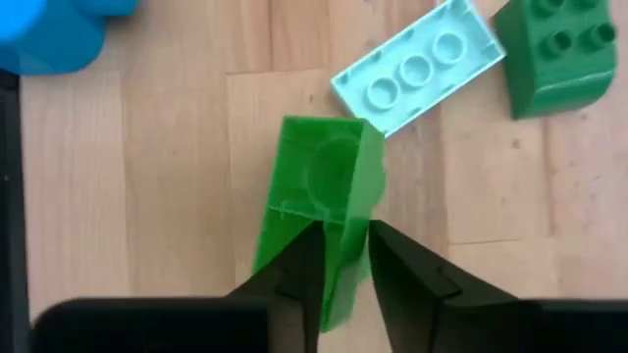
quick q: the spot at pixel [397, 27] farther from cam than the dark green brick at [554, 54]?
Yes
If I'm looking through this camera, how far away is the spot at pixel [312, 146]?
Approximately 10.5 centimetres
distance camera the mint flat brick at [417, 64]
Approximately 12.7 centimetres
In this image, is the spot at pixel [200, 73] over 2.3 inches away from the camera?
Yes
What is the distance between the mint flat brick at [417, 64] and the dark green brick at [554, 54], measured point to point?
Approximately 4.9 centimetres
